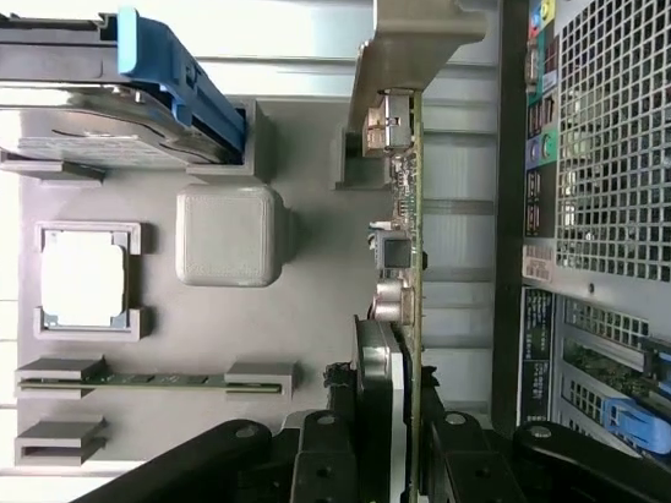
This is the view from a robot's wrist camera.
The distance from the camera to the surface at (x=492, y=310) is 27 cm.
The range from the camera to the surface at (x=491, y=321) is 28 cm.
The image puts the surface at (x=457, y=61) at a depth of 27 cm.
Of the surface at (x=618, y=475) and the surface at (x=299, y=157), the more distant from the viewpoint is the surface at (x=299, y=157).
